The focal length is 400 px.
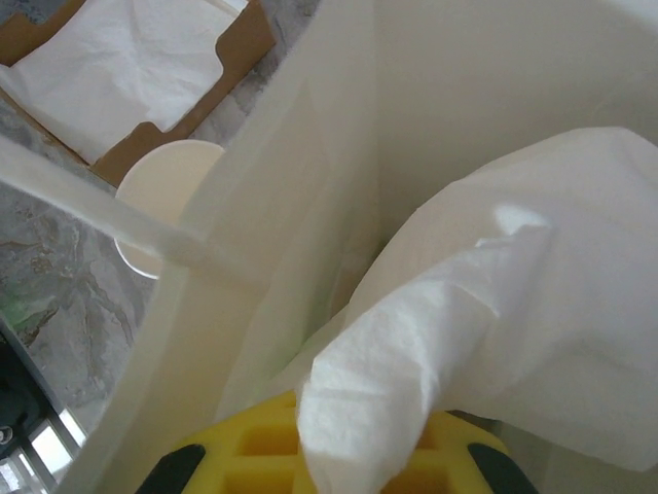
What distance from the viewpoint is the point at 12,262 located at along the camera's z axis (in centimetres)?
37.4

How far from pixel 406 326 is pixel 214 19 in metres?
0.419

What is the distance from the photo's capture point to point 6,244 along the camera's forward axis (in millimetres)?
381

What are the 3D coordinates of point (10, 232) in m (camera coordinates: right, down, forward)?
(-0.309, -0.015, 0.384)

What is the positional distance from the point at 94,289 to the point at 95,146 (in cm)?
13.2

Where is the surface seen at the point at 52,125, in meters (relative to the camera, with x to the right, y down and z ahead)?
(-0.264, -0.117, 0.378)

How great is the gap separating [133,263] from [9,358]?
218 millimetres

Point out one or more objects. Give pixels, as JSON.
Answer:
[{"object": "napkin", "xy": [494, 340]}]

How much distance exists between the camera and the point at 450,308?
69 mm

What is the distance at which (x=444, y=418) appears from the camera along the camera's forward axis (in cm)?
7.1

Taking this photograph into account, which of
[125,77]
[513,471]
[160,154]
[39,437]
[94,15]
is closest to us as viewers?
[513,471]

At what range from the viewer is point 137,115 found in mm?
370

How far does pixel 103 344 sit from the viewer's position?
1.116 ft

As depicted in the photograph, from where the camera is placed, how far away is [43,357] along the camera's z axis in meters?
0.345

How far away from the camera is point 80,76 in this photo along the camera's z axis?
39.0 cm

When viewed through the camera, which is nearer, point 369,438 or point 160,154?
point 369,438

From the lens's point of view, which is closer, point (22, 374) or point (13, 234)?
point (22, 374)

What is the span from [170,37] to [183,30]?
0.049ft
